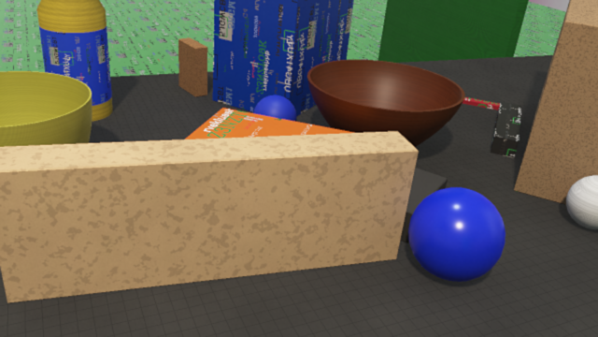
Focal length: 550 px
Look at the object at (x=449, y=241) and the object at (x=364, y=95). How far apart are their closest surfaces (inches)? 3.6
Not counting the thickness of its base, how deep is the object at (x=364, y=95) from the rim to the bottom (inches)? 2.1
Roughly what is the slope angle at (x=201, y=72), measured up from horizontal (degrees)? 90
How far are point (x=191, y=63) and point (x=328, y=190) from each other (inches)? 12.4
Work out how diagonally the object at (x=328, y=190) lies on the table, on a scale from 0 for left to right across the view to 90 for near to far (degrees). 16
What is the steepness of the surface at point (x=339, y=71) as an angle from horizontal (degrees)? 70
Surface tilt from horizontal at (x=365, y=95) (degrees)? 54
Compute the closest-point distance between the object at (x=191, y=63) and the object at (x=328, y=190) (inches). 10.9
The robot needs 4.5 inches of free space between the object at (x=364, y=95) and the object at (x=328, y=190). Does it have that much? Nope.
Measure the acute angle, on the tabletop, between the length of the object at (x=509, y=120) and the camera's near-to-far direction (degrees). 19
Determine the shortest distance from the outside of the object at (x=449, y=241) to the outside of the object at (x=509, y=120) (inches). 7.2
